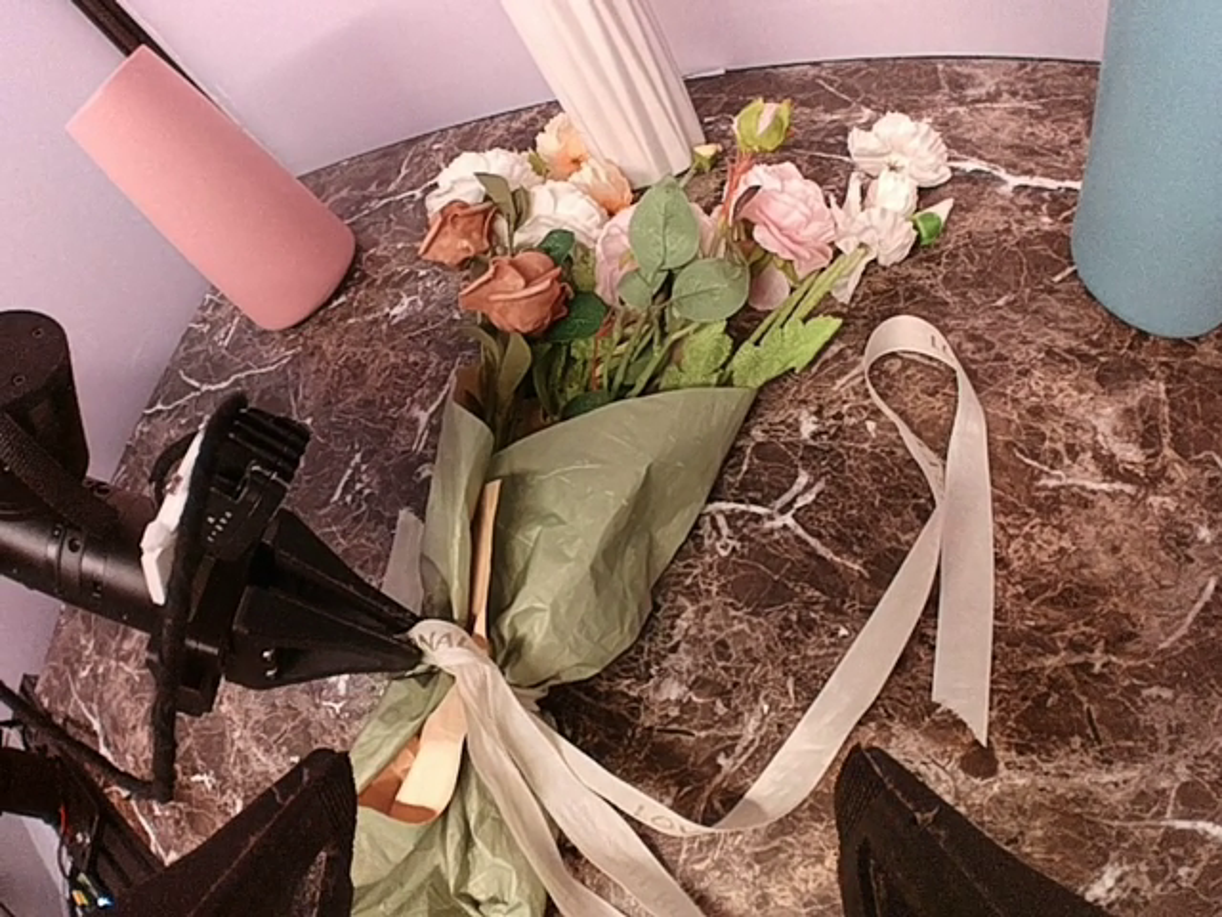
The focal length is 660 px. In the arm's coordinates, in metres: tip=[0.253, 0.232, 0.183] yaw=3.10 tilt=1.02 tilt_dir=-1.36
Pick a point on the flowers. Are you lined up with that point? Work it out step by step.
Flowers: pixel (575, 251)
Spot straight below the gripper: (766, 792)
Error right in the image: about -0.061 m
Error up in the image: about 0.270 m
Image right, in the arm's axes = (cos(yaw), sin(yaw)) = (cos(3.10), sin(3.10)) = (-0.999, 0.042)
Image up, in the arm's axes = (-sin(yaw), cos(yaw)) = (-0.042, -0.999)
Move = error right * image right + error up * image up = -0.061 * (-0.999, 0.042) + 0.270 * (-0.042, -0.999) = (0.050, -0.272) m
Target = tip + move = (0.253, 0.232) + (0.050, -0.272) = (0.303, -0.040) m
Length of the move = sqrt(0.050^2 + (-0.272)^2) = 0.277 m
Lined up (within 0.02 m)? 0.277 >= 0.02, so no
